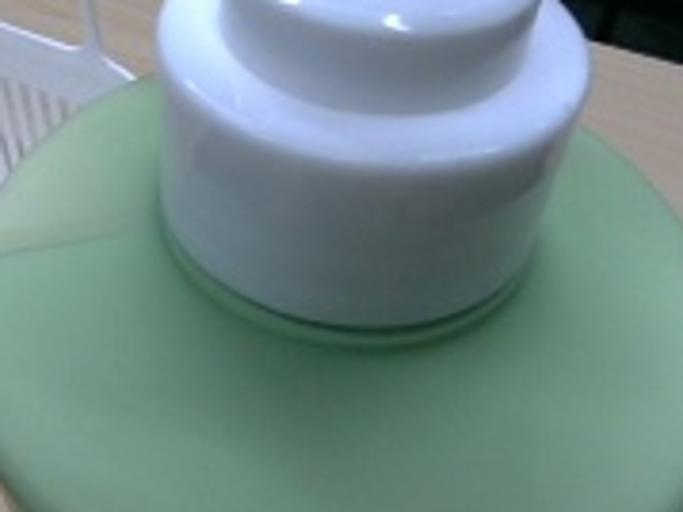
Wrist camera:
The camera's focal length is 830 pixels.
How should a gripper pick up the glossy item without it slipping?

Grip it gently but firmly around its sides, since the smooth surface could slide.

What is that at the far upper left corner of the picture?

A white slatted plastic item

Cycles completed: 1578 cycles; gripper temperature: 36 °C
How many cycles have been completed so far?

1578 cycles have been completed so far.

please estimate depth for the point near (345,437)
Reply in plain English.

The camera sees the point near (345,437) at a depth of 64 mm.

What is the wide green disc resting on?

A light wooden surface

